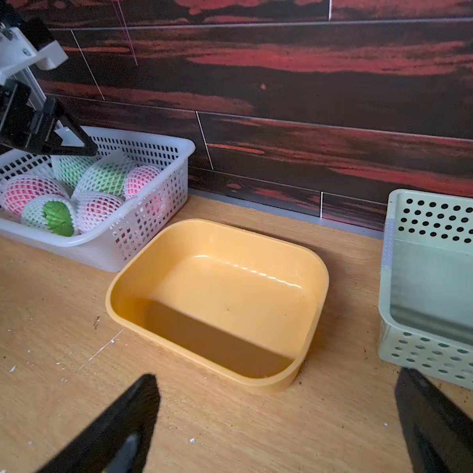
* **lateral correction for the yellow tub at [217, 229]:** Left
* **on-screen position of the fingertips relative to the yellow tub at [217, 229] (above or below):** Below
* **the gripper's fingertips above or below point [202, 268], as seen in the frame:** Below
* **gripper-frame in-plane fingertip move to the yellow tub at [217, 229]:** Left 8 cm, down 8 cm
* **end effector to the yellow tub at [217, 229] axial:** 28 cm
